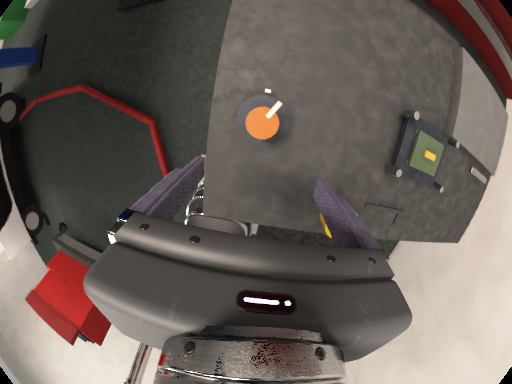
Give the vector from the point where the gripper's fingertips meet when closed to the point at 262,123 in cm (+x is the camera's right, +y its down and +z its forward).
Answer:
(0.7, -11.7, 14.0)

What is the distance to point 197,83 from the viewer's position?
45.16 inches

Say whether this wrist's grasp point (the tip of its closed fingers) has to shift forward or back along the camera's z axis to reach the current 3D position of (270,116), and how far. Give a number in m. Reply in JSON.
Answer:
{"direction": "forward", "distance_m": 0.131}

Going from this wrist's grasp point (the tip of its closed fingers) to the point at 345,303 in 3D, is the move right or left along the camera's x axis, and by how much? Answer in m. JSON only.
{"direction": "right", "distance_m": 0.026}

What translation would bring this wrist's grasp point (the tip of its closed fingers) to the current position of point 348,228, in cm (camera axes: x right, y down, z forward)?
(6.2, 4.4, -8.5)

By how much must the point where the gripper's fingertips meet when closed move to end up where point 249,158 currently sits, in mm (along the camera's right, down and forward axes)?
(-22, -68, 263)

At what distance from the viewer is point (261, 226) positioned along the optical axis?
1667 mm

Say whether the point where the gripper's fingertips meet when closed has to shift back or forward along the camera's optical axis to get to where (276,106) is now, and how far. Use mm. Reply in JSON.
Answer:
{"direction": "forward", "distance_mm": 121}

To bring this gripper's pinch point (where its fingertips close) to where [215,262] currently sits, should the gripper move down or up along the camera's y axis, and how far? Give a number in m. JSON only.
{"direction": "down", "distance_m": 0.043}

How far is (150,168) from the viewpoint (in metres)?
1.454

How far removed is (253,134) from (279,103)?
8.0cm

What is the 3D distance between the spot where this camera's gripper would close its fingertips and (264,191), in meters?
0.303

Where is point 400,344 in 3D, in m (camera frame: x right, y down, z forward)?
(1.570, 1.657, 1.089)

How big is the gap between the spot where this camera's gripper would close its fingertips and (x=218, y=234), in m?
0.137

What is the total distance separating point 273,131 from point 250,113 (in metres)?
0.058

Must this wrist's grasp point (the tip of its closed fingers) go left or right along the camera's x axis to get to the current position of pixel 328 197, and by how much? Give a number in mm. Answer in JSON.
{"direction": "right", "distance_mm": 63}

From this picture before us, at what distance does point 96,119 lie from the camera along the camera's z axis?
1.237 metres

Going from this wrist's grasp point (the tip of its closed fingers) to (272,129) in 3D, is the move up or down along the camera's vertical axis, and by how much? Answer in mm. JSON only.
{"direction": "up", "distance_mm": 106}

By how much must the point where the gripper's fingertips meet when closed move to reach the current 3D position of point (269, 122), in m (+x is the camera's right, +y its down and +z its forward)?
(0.021, -0.118, 0.139)

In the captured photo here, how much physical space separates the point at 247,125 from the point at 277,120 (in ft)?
0.196
